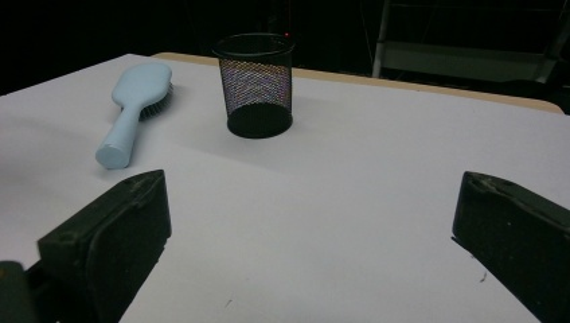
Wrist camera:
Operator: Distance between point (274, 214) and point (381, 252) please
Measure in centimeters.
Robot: 8.8 cm
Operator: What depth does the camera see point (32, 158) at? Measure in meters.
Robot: 0.325 m
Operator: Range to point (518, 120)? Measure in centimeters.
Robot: 36.0 cm
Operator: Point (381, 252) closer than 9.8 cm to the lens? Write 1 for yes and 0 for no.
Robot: 0
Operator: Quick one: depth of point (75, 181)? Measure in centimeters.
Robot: 29.2 cm
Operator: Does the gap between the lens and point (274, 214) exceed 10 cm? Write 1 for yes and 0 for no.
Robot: 1
